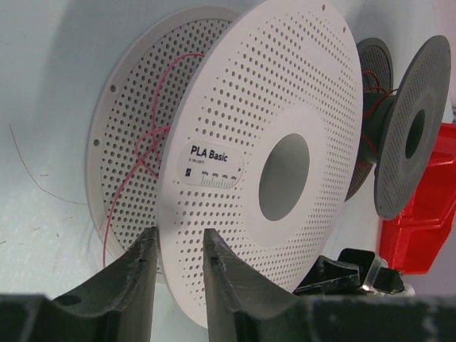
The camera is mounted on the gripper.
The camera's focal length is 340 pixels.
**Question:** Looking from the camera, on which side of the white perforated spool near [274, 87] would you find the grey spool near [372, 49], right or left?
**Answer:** Right

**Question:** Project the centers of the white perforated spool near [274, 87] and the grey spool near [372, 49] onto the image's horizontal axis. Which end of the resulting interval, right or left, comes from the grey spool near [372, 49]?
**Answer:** Right

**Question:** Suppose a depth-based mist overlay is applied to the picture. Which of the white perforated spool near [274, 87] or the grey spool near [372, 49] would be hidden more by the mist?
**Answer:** The grey spool

